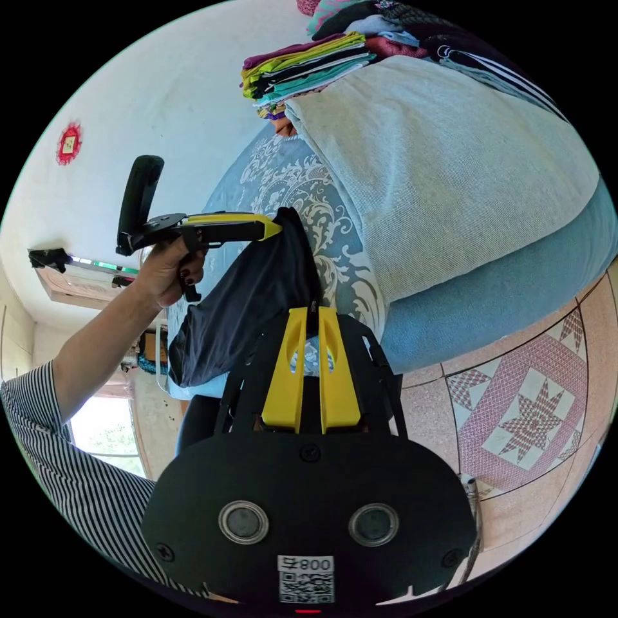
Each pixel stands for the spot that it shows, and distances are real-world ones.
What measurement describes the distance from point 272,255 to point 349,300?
20.7 cm

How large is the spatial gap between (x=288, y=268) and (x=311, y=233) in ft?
0.265

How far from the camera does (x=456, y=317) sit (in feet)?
0.550

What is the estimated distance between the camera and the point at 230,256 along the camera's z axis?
22.26 inches

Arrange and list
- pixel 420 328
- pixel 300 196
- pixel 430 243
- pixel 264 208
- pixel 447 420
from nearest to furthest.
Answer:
pixel 430 243 → pixel 420 328 → pixel 300 196 → pixel 264 208 → pixel 447 420

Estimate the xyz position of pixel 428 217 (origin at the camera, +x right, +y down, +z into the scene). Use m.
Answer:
(0.120, -0.098, 0.146)

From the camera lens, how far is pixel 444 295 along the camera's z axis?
168 millimetres

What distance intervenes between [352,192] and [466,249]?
162 millimetres

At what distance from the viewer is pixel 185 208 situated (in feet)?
3.438

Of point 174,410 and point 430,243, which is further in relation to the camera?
point 174,410

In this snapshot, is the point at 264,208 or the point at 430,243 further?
the point at 264,208

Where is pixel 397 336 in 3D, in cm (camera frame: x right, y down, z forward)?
(10.8, 2.8, 21.0)

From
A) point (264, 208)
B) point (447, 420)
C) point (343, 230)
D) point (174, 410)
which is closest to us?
point (343, 230)

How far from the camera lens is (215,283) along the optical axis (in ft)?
2.035

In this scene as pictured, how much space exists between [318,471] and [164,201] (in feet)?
5.408

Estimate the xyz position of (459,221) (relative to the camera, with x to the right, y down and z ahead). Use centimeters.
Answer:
(15.1, -9.3, 13.1)

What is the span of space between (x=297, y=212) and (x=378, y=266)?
10.49 inches

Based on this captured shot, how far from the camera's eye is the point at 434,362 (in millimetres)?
205

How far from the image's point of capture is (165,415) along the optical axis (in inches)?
109.99

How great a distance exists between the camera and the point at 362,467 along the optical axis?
41 millimetres

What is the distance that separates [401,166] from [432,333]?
205 millimetres

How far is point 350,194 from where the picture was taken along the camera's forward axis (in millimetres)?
217

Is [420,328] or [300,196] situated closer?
[420,328]
